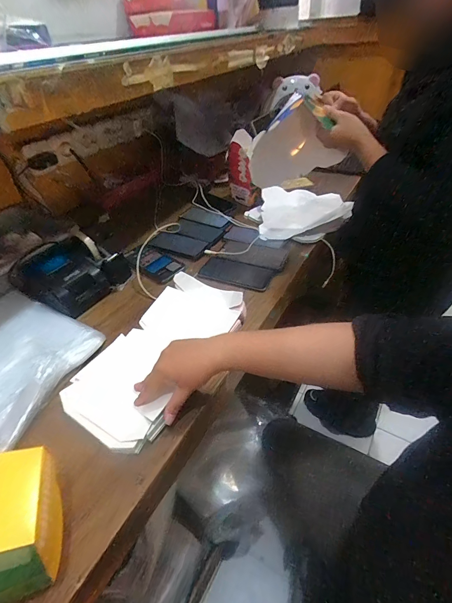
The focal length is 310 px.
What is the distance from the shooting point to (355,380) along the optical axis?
409 millimetres

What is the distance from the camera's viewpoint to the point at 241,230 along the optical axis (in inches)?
33.51

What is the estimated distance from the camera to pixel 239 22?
3.194 feet

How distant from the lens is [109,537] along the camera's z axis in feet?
1.216

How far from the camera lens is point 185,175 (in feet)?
3.351

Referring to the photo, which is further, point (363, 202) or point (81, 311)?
point (363, 202)

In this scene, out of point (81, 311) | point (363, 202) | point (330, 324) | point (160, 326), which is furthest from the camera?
point (363, 202)

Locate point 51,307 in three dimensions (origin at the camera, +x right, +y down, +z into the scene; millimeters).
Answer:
(-363, 12, 651)

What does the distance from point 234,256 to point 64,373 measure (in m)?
0.437

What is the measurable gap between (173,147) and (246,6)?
468 mm

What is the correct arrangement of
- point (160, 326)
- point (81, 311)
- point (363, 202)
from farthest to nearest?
point (363, 202) → point (81, 311) → point (160, 326)

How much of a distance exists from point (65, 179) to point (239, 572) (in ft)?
4.206

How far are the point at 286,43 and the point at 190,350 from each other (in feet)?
3.811

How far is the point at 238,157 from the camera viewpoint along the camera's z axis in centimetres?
86.2

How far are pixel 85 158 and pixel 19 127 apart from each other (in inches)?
6.37

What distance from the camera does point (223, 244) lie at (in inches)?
31.66

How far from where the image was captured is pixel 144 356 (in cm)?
54.9

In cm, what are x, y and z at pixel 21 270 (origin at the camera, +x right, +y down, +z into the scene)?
(-44.4, -6.7, 67.8)

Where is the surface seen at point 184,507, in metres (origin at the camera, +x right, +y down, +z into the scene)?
(-0.107, 0.531, 0.804)

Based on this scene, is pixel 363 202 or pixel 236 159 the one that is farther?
pixel 236 159

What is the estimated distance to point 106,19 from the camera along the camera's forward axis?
101.7 cm

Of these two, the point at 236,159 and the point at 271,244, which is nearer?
the point at 271,244

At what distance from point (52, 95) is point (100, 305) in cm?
52.1
